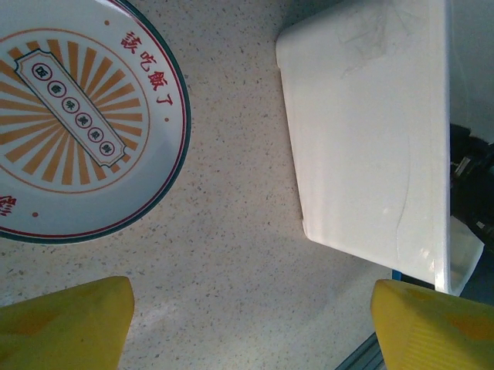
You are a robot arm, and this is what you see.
If the image were mistakenly rotated a full 360 degrees, which side of centre would the plate at 95,107 land on, left or right?
left
To slide the plate at 95,107 away from the centre of the photo, which side of it should you push on, left or right?
right
